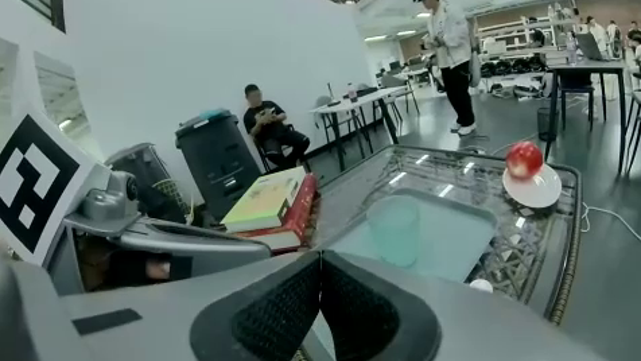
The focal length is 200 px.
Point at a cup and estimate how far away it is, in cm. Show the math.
Pixel: (393, 217)
Opposite edges: (370, 231), (419, 231)
Apparent size = 419 - 370 = 49 px
True size: about 7.0 cm
Distance = focal length * true size / apparent size = 200 * 7.0 / 49 = 28.6 cm
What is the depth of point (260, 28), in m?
2.406
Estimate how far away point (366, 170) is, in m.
0.667
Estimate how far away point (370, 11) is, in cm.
430.3
